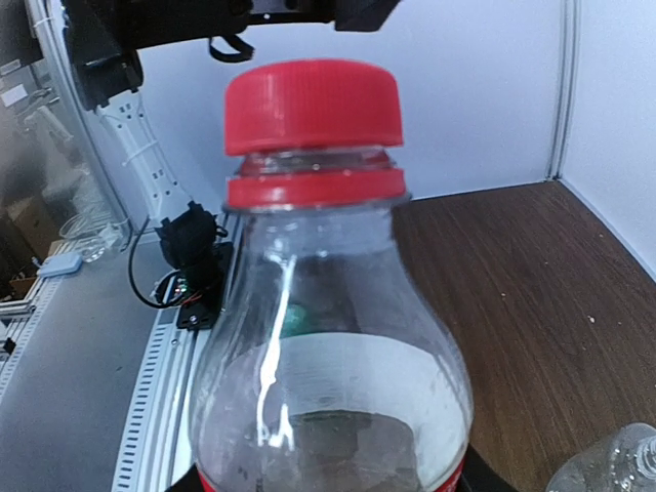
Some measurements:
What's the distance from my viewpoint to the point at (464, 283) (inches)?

19.2 inches

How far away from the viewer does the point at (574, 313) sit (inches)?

15.9 inches

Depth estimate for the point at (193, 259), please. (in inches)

19.3 inches

